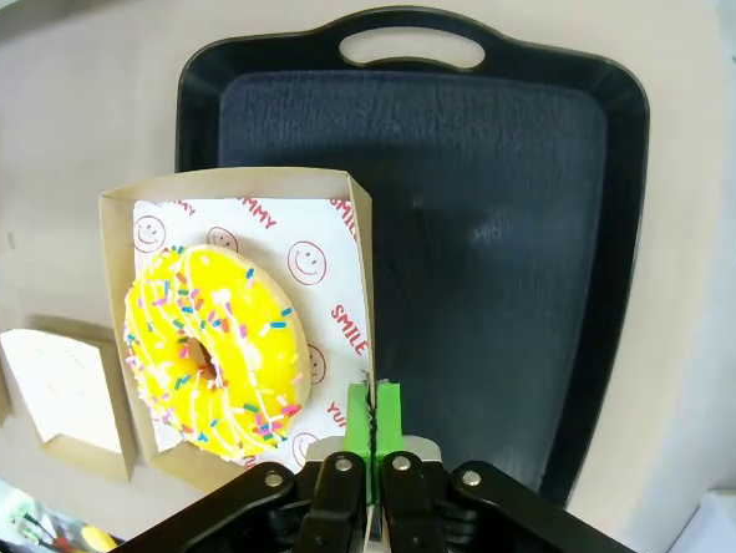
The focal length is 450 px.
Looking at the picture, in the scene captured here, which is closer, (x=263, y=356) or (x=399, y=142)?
(x=263, y=356)

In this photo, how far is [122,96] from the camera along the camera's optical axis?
28.7cm

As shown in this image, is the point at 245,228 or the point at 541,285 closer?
the point at 245,228

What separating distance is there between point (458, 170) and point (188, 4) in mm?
224

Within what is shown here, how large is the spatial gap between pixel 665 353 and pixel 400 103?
0.836 feet

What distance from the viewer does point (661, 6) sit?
0.22 m

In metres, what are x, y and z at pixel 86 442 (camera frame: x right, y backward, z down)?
(-0.289, -0.378, 0.168)

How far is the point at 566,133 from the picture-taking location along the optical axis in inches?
9.84

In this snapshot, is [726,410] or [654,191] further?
[726,410]

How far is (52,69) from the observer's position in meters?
0.29

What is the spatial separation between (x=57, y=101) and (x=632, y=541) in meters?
2.00

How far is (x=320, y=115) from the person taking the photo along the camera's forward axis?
0.882 feet

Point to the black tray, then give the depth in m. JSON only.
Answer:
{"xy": [501, 228], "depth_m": 0.270}

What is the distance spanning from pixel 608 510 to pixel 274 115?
0.41 meters

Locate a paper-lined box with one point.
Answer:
[233, 182]

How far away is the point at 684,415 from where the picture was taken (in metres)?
1.16

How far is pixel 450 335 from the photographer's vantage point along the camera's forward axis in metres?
0.29

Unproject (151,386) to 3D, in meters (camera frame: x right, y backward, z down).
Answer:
(-0.093, -0.174, 0.047)

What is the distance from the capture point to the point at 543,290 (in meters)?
0.28
